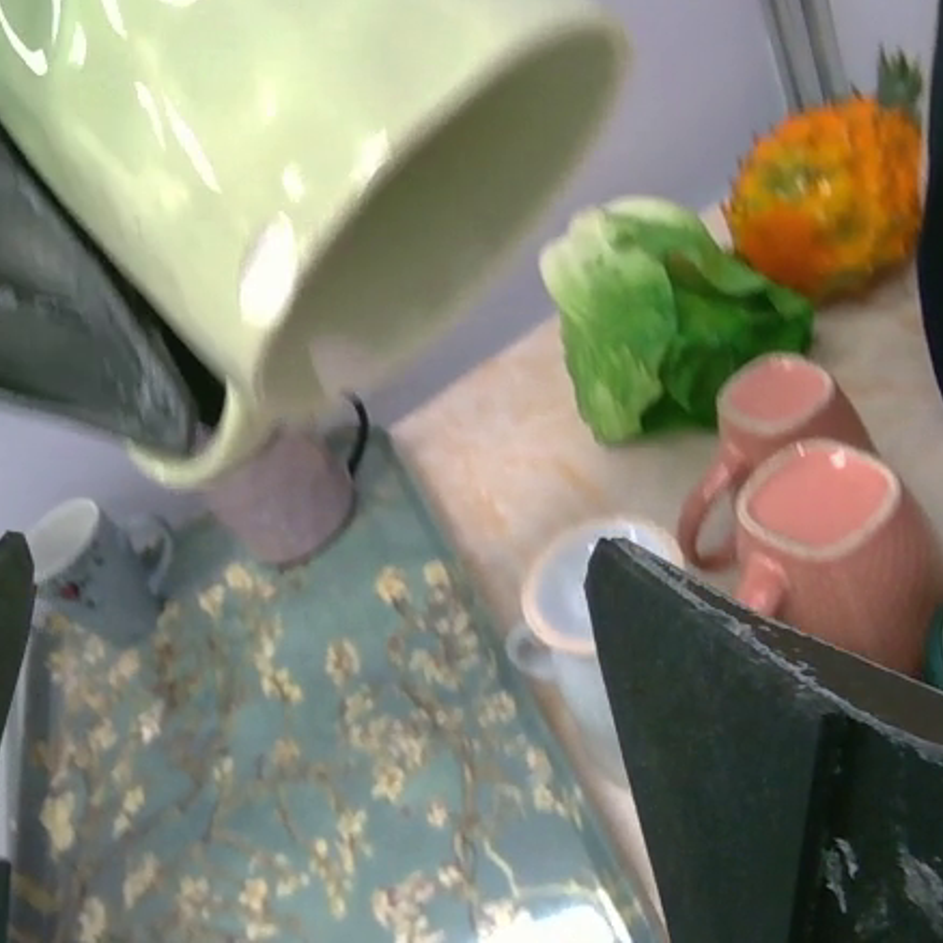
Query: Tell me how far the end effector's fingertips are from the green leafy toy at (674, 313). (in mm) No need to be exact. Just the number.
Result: 381
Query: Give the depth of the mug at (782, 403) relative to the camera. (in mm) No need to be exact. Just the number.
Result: 389
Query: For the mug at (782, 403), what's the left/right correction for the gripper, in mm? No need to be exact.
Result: right 191
